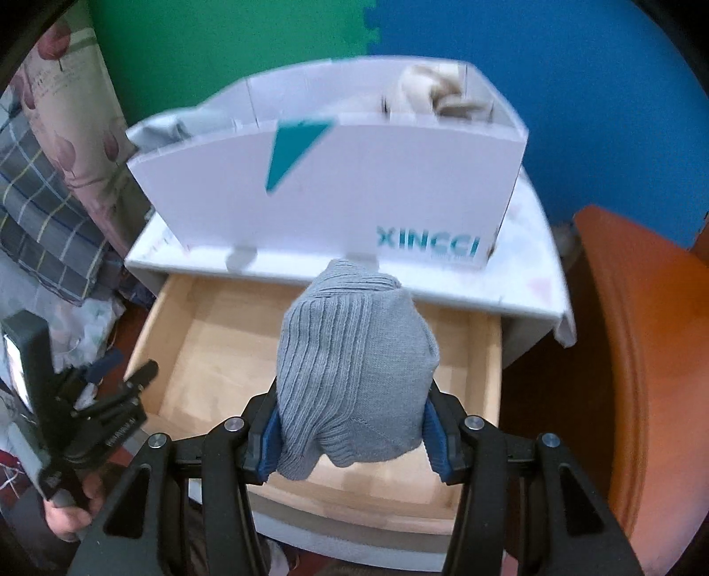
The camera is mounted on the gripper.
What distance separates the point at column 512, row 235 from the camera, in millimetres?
It's about 208 millimetres away.
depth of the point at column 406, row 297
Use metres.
Somewhere near 0.097 metres.
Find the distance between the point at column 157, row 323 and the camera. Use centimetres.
The depth is 30.2 centimetres.
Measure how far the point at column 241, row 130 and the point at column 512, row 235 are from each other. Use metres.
Straight line: 0.226 metres.
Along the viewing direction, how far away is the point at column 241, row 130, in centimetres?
Roughly 12.8 centimetres.
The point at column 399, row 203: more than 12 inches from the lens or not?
no
